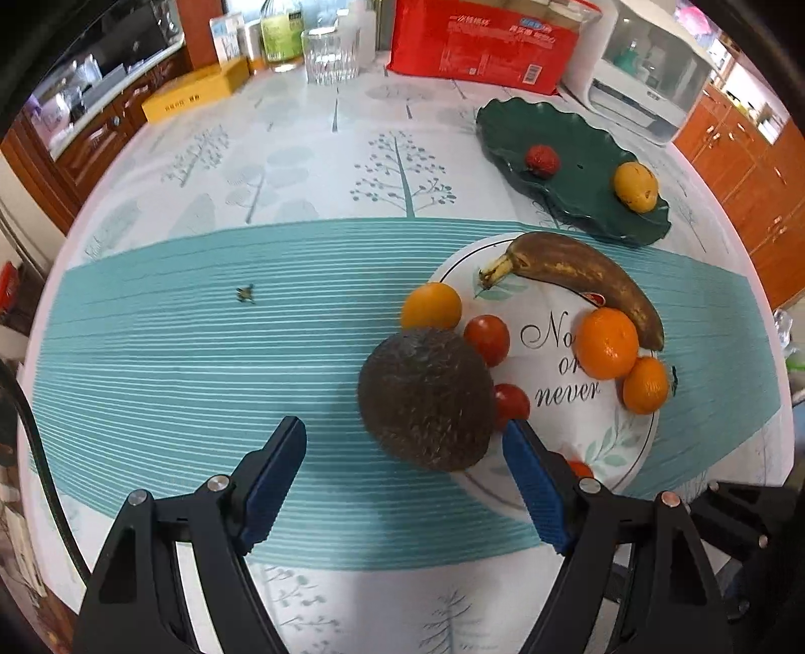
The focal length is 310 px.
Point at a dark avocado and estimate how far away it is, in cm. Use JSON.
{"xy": [426, 396], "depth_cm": 11.4}
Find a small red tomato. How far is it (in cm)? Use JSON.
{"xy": [484, 332], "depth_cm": 16.1}
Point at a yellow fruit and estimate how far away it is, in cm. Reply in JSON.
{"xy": [633, 182], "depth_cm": 21.4}
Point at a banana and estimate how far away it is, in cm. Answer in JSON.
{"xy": [549, 257], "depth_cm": 18.0}
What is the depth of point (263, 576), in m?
0.12
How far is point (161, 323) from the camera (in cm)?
17.5
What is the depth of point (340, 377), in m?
0.17
